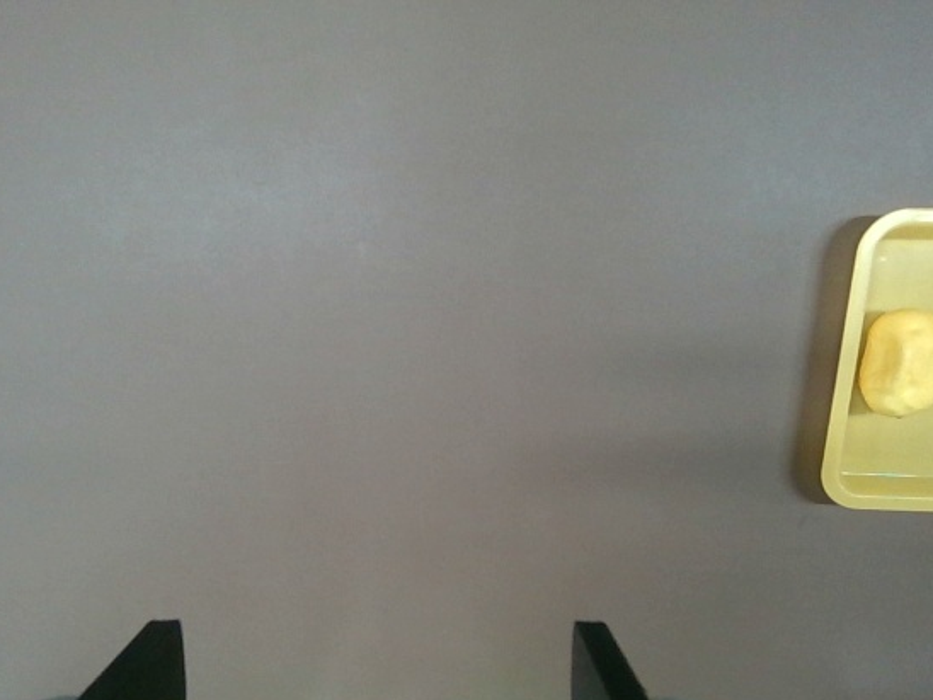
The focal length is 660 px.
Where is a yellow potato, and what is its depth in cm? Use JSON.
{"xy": [910, 341], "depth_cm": 54.8}
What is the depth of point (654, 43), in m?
0.55
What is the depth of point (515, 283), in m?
0.60
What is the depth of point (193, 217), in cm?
61.5
